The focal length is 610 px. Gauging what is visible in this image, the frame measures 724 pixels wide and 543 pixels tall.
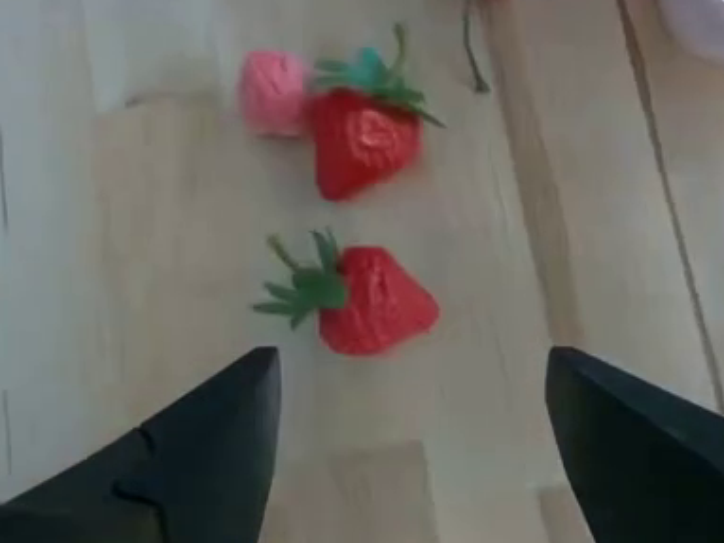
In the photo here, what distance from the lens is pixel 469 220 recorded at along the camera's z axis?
7.41 inches

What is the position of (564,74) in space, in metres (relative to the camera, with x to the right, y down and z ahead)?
(0.063, -0.061, 0.191)

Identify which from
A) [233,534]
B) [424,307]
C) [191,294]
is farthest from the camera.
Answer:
[191,294]

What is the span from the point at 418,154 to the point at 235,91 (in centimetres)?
6.3

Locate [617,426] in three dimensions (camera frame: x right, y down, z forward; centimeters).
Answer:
(3.5, 2.1, 8.3)

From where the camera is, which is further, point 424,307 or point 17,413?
point 17,413

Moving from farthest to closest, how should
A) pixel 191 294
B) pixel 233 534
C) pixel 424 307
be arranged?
pixel 191 294, pixel 424 307, pixel 233 534

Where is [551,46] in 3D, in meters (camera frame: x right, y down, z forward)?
(0.059, -0.071, 0.192)

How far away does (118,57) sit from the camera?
8.01 inches

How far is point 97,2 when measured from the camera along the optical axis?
0.677ft

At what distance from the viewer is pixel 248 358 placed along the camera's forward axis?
0.10 metres

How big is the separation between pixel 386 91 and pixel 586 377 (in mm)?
111

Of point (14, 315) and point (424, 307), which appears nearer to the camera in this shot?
point (424, 307)

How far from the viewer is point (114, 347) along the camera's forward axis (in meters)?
0.19

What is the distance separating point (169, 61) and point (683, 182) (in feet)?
0.55

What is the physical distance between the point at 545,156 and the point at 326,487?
12.0 cm

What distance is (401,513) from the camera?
7.11 inches

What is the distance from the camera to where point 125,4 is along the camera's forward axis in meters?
0.21

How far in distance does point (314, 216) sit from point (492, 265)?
0.06 meters

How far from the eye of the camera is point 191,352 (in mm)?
191

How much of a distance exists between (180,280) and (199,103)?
5.8cm

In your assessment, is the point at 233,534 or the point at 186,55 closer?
the point at 233,534

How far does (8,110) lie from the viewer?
20.4 centimetres
